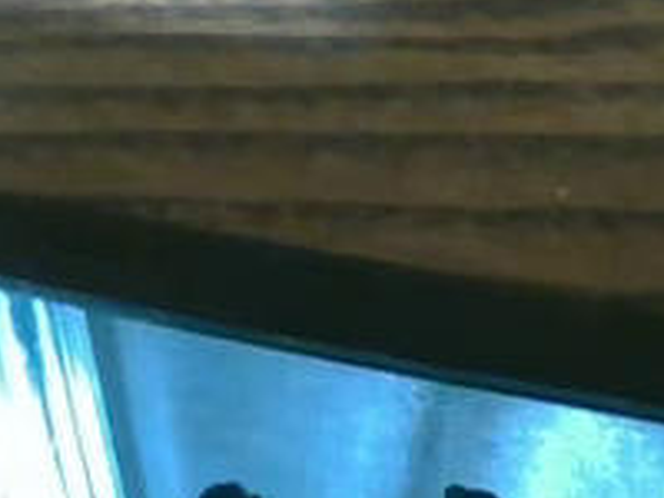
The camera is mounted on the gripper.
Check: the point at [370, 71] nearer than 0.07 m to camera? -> No
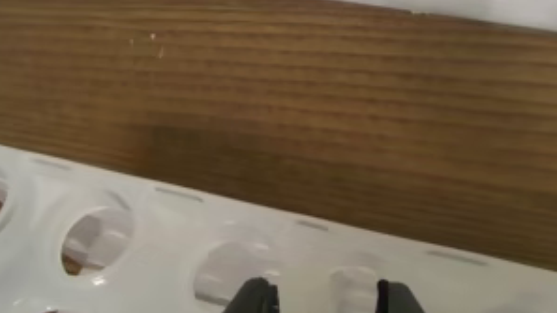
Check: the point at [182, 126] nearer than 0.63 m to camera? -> Yes
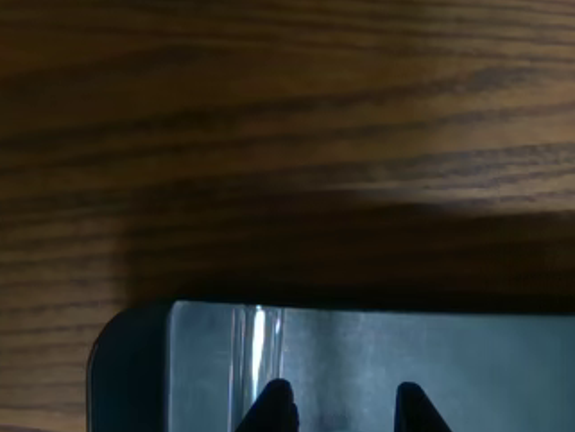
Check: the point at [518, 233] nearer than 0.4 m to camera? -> Yes
